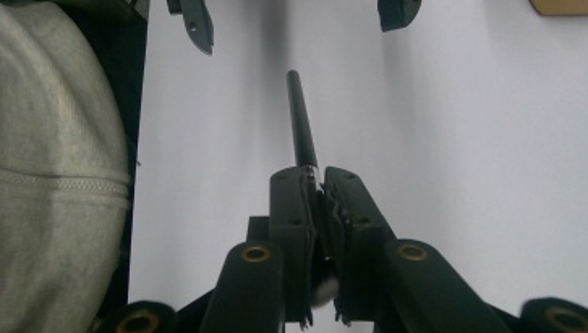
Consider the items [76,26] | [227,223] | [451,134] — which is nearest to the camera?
[227,223]

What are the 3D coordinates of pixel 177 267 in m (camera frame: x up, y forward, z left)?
(-0.066, 0.226, 0.076)

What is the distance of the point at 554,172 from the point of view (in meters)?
0.255

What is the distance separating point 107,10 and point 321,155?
300 mm

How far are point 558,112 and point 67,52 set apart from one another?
1.294ft

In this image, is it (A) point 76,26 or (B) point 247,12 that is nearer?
(B) point 247,12

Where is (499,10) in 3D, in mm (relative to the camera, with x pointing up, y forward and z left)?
(120, 277, -158)

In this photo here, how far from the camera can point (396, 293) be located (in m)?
0.066

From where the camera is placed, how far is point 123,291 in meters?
0.268

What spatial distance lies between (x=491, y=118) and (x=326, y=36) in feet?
0.441

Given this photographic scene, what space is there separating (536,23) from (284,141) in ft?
0.708

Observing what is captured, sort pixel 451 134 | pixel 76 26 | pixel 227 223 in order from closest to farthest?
pixel 227 223, pixel 451 134, pixel 76 26

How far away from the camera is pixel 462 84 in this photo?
26.4 cm

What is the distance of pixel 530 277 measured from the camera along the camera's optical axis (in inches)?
9.47

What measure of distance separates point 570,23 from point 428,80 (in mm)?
124

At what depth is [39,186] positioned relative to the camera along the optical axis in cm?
24.0

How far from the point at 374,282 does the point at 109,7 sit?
0.415 m

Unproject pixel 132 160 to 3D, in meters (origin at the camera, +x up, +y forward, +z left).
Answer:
(0.005, 0.289, 0.136)

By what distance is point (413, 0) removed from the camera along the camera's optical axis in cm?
16.2

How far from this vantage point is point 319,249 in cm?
8.8

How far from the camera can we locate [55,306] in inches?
9.25

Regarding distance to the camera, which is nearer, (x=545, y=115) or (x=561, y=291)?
(x=561, y=291)

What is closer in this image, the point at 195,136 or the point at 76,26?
the point at 195,136
